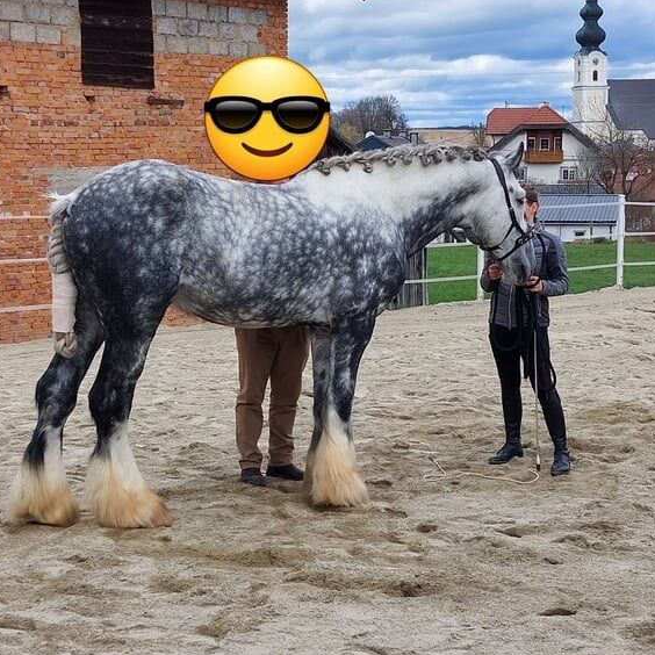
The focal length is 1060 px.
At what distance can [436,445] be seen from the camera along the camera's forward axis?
6625 millimetres

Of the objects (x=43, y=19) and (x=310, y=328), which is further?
(x=43, y=19)

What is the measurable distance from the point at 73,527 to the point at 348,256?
1818mm

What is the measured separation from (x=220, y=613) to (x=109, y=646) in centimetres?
44

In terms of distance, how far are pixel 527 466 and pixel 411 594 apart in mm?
2250

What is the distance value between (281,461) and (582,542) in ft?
6.04

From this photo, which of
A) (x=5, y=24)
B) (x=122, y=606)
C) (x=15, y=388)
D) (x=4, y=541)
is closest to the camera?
(x=122, y=606)

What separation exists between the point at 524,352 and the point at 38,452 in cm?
270

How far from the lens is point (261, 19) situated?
42.8ft

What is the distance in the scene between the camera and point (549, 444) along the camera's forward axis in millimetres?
6641

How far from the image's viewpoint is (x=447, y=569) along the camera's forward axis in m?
4.26

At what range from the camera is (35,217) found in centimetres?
1069

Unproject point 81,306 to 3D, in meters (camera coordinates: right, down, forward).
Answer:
(-1.15, -0.10, 4.94)

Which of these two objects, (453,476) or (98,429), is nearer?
(98,429)

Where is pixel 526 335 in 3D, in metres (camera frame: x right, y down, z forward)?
(1.11, 0.04, 5.92)

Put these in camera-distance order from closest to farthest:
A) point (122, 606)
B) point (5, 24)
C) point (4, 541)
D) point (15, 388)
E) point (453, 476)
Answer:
point (122, 606)
point (4, 541)
point (453, 476)
point (15, 388)
point (5, 24)

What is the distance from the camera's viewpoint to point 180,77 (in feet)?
41.0

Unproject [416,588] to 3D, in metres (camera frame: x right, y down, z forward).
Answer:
(0.34, 1.00, 4.04)

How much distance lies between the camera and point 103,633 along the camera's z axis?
357 cm

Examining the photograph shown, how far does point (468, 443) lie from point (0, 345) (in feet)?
20.5

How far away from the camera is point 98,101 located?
11.9 m

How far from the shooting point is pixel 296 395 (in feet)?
19.1

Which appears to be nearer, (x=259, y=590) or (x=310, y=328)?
(x=259, y=590)
